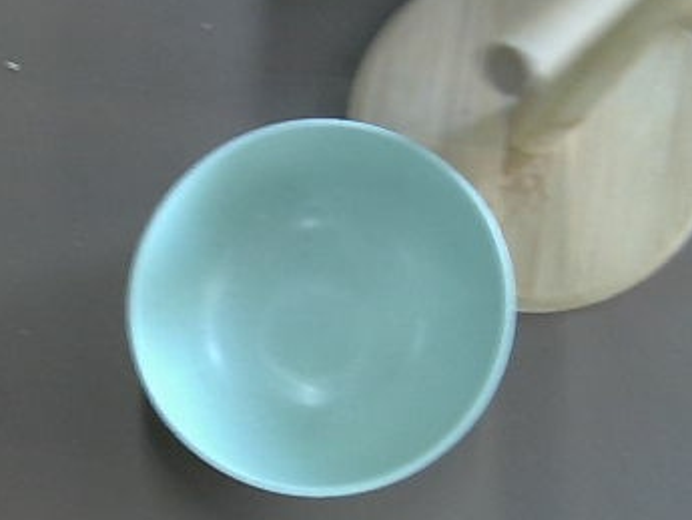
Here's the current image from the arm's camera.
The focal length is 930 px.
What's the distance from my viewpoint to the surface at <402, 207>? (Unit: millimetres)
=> 354 mm
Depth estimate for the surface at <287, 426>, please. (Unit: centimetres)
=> 35.5 cm
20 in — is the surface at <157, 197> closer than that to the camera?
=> Yep
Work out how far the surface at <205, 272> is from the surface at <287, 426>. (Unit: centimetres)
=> 6.8 cm
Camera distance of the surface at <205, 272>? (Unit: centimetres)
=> 35.6 cm
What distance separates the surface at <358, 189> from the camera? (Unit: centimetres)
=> 35.6 cm
